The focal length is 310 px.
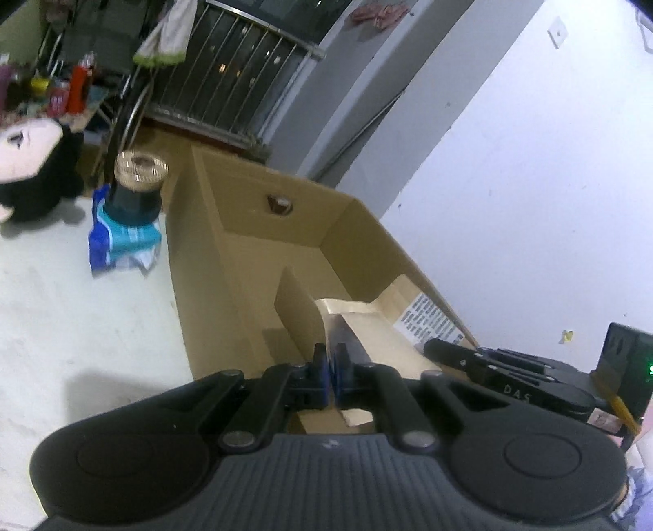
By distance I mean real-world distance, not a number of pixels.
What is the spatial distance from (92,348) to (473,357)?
314 mm

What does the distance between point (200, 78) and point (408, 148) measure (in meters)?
1.838

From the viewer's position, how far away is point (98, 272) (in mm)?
250

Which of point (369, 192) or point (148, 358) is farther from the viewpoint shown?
point (369, 192)

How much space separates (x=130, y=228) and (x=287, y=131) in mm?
2058

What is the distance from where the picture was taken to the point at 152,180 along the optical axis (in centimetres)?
24.4

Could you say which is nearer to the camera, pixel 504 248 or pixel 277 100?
pixel 504 248

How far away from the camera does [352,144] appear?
5.578ft

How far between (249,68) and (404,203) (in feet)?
6.030

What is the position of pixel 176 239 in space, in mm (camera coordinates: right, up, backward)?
(-173, 48, -313)

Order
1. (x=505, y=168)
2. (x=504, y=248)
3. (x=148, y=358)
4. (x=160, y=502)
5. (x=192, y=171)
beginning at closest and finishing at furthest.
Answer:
(x=160, y=502), (x=148, y=358), (x=192, y=171), (x=505, y=168), (x=504, y=248)

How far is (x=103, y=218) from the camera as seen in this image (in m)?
0.243

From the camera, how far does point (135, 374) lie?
0.701ft

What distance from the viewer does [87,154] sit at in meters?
1.182

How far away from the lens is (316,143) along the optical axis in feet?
5.466

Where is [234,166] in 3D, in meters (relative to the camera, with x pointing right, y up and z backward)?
(-0.129, 0.156, -0.379)

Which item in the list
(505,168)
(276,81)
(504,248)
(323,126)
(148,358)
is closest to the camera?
(148,358)

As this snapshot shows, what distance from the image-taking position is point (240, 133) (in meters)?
2.152

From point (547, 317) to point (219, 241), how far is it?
4.413 feet

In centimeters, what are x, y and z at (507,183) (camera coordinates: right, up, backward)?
(58.7, 32.4, -84.4)

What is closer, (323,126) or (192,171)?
(192,171)

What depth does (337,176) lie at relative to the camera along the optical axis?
179.8cm

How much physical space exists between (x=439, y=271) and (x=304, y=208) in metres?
0.741
